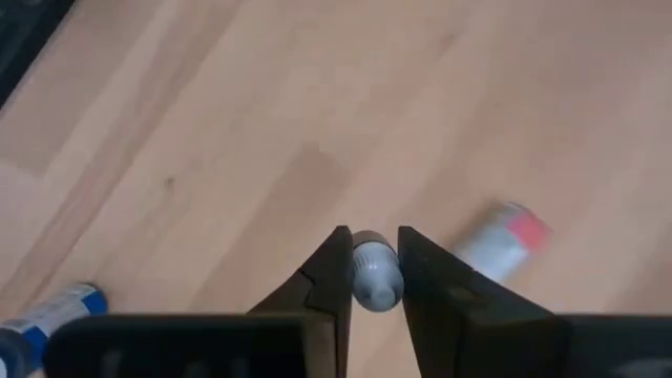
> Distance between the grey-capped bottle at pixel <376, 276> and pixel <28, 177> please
I get 11 in.
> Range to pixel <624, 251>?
11 in from the camera.
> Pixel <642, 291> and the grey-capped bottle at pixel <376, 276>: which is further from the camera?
Pixel <642, 291> is further.
